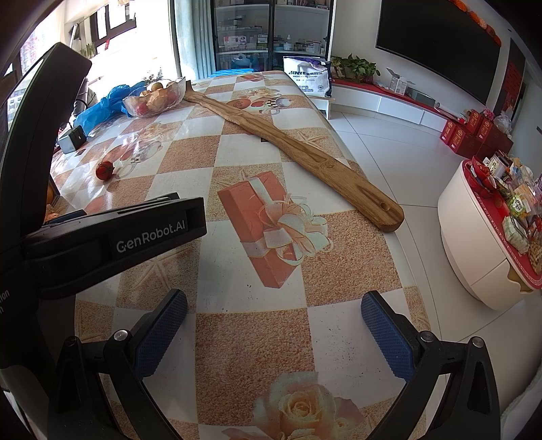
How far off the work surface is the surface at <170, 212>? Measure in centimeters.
approx. 5.1 cm

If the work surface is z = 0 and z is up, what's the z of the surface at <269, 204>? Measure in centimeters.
approx. 0.0 cm

